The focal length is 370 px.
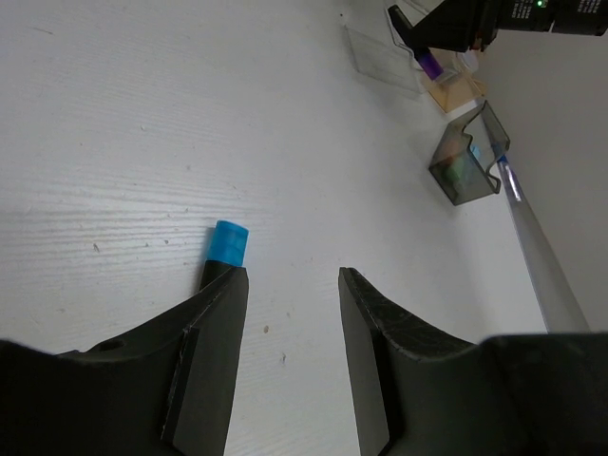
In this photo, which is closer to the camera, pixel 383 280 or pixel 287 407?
pixel 287 407

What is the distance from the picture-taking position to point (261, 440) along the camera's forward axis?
258 millimetres

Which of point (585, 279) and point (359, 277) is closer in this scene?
point (359, 277)

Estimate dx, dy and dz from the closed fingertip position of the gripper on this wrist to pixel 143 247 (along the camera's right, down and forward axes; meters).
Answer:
(-0.102, -0.007, 0.096)

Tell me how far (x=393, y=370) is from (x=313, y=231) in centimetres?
29.1

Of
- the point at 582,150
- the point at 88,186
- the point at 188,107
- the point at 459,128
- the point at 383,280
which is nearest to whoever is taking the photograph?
the point at 88,186

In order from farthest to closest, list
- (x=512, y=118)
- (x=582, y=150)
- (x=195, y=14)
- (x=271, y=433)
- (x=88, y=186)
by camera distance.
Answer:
(x=512, y=118)
(x=582, y=150)
(x=195, y=14)
(x=271, y=433)
(x=88, y=186)

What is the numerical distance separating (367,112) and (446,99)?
0.210 m

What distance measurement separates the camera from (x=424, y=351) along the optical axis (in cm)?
6.4

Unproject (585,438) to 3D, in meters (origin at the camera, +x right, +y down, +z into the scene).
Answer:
(0.022, 0.016, 0.029)

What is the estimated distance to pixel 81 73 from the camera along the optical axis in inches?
9.87

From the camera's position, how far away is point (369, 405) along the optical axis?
8.1cm

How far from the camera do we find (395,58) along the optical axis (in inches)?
21.92

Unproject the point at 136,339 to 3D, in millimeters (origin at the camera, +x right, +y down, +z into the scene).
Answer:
(-36, 22, 77)

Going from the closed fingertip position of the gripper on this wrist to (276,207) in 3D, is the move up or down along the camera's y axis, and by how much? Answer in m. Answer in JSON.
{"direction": "up", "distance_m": 0.039}

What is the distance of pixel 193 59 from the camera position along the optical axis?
12.39 inches

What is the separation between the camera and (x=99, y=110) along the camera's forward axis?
0.825 feet

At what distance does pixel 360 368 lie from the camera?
93 millimetres

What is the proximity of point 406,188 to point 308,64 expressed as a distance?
19.1 centimetres

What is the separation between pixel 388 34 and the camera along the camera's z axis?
22.30 inches

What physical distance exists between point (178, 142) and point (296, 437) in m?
0.241

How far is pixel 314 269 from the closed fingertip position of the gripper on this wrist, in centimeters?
18.7

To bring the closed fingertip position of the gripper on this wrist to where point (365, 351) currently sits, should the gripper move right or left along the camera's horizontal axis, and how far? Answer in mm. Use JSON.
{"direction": "right", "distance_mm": 19}

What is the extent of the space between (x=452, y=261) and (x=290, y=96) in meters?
0.301

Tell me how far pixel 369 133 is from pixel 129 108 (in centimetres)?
27.9

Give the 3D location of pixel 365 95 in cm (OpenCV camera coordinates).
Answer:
(7.5, -17.6, 47.4)

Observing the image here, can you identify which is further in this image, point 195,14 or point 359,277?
point 195,14
